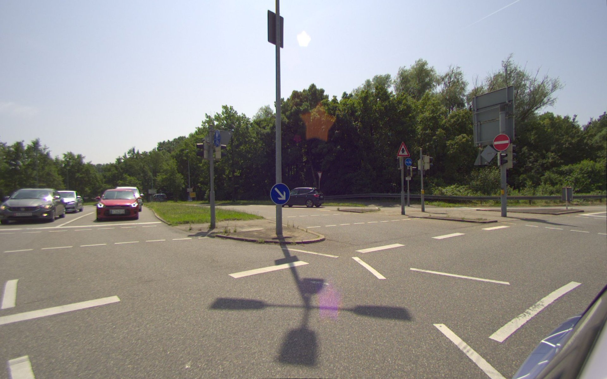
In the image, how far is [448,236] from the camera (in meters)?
8.78

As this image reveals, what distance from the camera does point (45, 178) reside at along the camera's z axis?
223ft

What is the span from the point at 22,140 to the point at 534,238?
7887 cm

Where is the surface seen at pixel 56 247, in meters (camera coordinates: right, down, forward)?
(-5.72, 1.39, 7.39)

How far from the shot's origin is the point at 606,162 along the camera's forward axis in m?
34.2

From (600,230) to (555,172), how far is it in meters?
31.4

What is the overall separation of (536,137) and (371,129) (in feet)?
73.2

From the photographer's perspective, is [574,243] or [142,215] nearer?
[574,243]

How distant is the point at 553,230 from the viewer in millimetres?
9993

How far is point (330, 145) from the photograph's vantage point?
32.4 metres

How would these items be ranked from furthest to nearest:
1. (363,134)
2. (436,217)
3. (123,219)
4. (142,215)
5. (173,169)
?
(173,169) > (363,134) > (142,215) > (123,219) > (436,217)

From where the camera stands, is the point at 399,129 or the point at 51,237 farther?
the point at 399,129

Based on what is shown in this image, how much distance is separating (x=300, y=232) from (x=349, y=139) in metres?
26.4

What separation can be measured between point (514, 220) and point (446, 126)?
815 inches

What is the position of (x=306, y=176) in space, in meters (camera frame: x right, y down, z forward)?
(0.83, -1.11, 38.39)

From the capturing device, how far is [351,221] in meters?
12.6

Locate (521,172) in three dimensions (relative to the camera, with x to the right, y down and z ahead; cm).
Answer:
(2863, -169, 4045)

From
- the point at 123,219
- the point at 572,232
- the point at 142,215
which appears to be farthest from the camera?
the point at 142,215

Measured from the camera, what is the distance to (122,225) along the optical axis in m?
11.9

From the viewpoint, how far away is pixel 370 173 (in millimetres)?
31851

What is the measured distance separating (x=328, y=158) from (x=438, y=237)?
78.1ft

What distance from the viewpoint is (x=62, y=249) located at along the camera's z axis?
23.4ft
